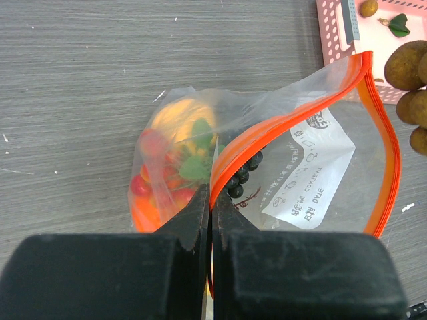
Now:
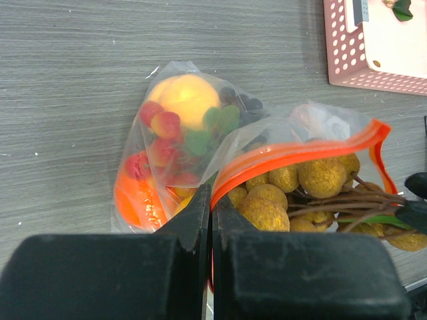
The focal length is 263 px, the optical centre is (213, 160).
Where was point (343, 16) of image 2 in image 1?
[336, 36]
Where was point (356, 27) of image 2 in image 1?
[349, 46]
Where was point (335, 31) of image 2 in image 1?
[330, 50]
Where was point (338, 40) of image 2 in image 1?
[334, 58]
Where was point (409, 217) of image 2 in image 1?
moved
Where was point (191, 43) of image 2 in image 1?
[194, 68]
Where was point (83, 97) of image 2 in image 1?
[97, 121]
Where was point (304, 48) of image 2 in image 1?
[302, 67]
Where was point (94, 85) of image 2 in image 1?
[107, 110]
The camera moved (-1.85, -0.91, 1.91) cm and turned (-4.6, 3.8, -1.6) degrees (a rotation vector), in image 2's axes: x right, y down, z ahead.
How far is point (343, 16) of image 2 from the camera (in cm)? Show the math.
Match in image 1: (336, 36)
Lens distortion: small
Corrected for the turn = (336, 36) rotated by (4.6, -3.8, 1.6) degrees = (324, 17)
Disparity in x = 324 - 343 = -19 px
Pixels from centre = 324 - 213 = 111 px
Depth = (focal length * move right - pixels from centre * move ahead) / disparity = (263 * (-1.85) - 111 * 1.91) / (-19) = (-486.55 - 212.01) / (-19) = -698.56 / (-19) = 36.8 cm
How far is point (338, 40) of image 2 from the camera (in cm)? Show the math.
Match in image 1: (334, 58)
Lens distortion: small
Corrected for the turn = (334, 58) rotated by (4.6, -3.8, 1.6) degrees = (320, 39)
Disparity in x = 320 - 338 = -18 px
Pixels from centre = 320 - 213 = 107 px
Depth = (focal length * move right - pixels from centre * move ahead) / disparity = (263 * (-1.85) - 107 * 1.91) / (-18) = (-486.55 - 204.37) / (-18) = -690.92 / (-18) = 38.4 cm
